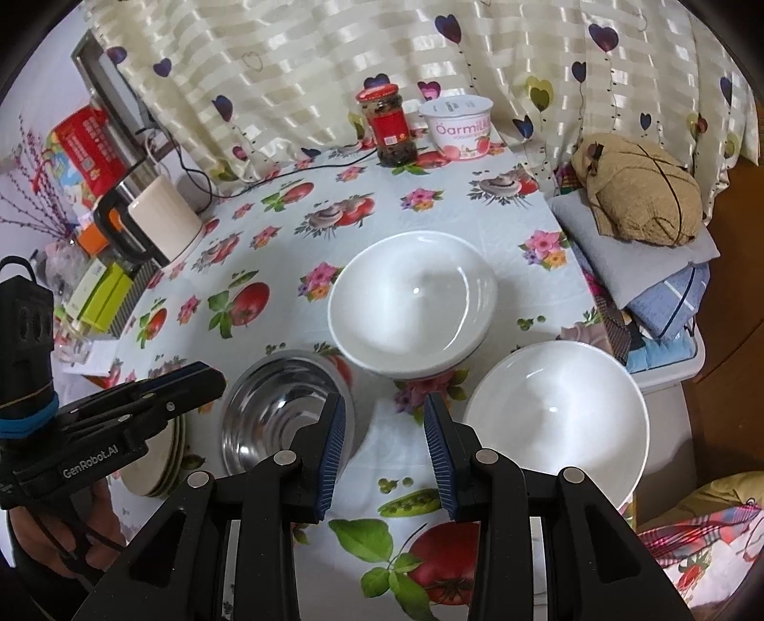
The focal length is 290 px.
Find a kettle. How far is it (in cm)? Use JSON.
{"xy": [163, 229], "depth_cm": 44.6}
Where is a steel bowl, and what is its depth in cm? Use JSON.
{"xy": [280, 395], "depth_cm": 24.2}
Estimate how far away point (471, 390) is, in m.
0.210
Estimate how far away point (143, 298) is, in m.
0.494
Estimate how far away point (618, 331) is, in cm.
43.2
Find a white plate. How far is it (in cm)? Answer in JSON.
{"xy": [412, 305], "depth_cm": 21.4}
